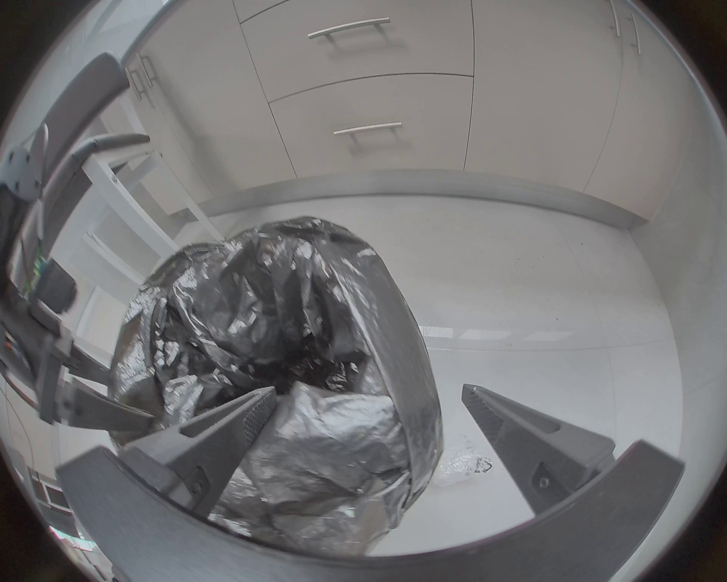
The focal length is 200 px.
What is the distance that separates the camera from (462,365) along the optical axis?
29.2cm

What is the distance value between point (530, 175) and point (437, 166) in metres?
0.25

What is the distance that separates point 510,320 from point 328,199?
618 mm

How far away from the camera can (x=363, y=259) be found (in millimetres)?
117

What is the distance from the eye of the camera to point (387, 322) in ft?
0.30

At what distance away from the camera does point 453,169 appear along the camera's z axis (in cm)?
41.6

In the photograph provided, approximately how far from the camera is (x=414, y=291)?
1.252 ft

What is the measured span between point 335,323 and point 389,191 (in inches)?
22.62

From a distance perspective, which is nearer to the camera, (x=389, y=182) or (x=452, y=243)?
(x=452, y=243)

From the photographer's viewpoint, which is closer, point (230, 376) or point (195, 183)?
point (230, 376)

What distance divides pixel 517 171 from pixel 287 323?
592 mm

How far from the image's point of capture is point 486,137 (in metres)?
0.33

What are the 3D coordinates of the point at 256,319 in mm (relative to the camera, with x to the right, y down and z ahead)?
(-77, 21, 131)

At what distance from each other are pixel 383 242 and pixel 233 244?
0.38 m

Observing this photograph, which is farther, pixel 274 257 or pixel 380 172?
pixel 380 172

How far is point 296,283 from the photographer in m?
0.13

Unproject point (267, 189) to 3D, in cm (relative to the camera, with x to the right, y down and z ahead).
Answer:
(-34.4, -36.1, 61.3)

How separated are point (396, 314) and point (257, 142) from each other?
60.6cm

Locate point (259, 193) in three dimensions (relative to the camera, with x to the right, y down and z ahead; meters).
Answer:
(-0.386, -0.364, 0.635)

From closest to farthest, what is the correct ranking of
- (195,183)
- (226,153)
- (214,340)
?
1. (214,340)
2. (226,153)
3. (195,183)

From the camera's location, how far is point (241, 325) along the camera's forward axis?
12.2 centimetres

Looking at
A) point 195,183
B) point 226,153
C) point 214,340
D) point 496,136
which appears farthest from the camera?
point 195,183

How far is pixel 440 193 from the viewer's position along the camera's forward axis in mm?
540
